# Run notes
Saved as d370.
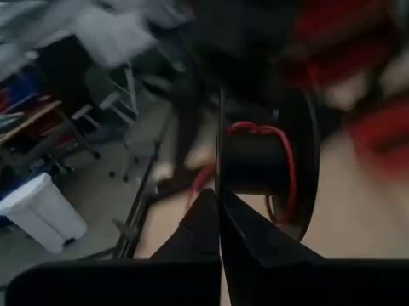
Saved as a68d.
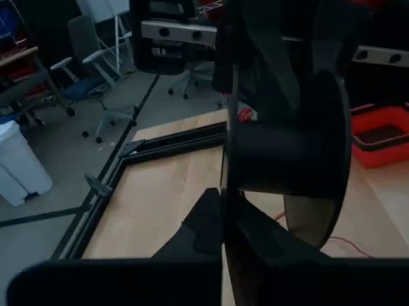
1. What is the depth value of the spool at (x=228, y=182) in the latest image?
9 cm
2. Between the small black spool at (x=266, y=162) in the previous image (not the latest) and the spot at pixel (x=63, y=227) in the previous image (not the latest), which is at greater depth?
the spot at pixel (x=63, y=227) in the previous image (not the latest)
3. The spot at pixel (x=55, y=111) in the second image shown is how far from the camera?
419 cm
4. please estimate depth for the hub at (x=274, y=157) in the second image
10 cm
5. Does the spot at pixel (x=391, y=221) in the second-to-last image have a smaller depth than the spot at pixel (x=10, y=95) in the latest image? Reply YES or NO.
YES
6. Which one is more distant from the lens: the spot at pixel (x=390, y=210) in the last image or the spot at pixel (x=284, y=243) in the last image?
the spot at pixel (x=390, y=210) in the last image
